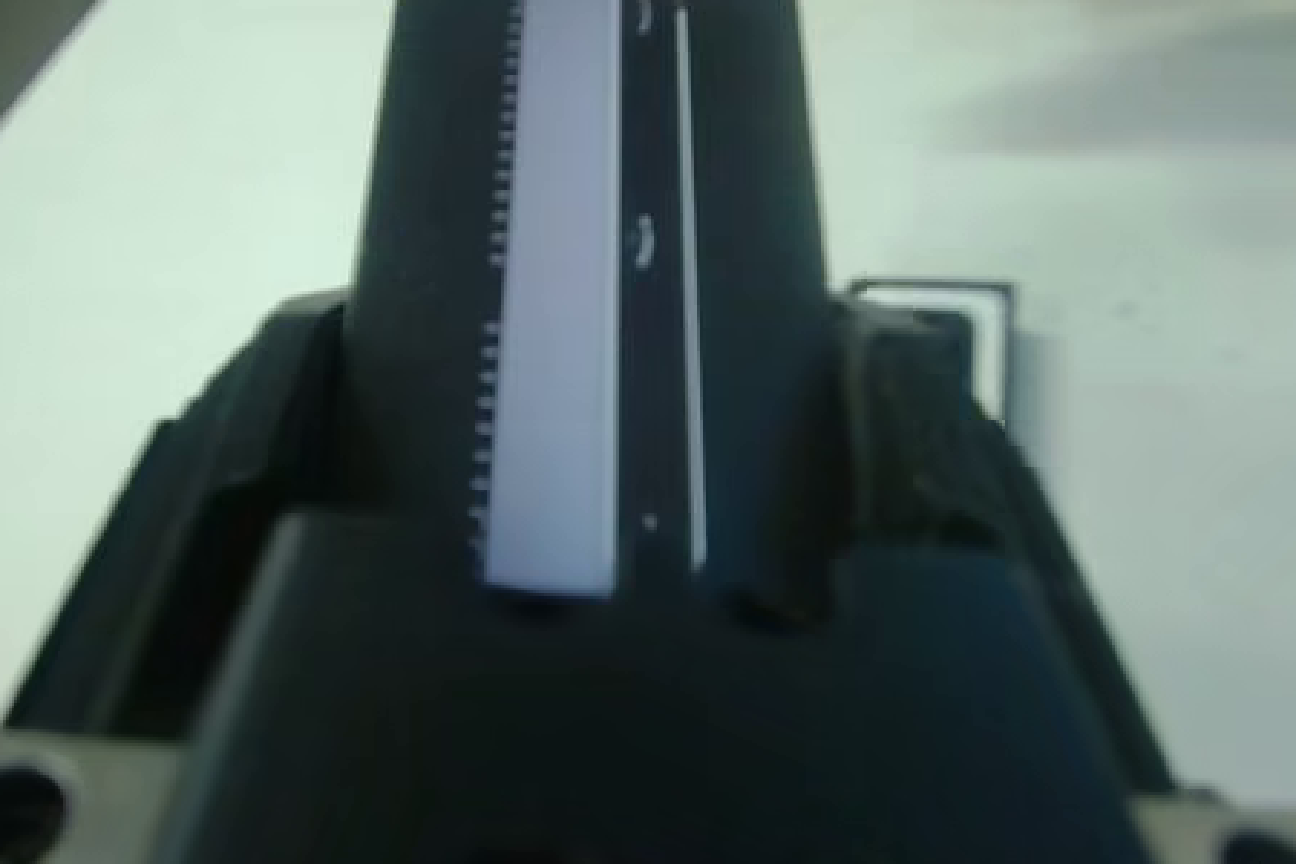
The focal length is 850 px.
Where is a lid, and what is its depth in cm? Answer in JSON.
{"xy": [594, 234], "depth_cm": 9.9}
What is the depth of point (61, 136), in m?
0.488
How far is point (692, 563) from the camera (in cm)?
8.4
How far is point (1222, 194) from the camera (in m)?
0.270
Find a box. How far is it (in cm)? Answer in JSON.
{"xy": [969, 329], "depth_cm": 24.9}
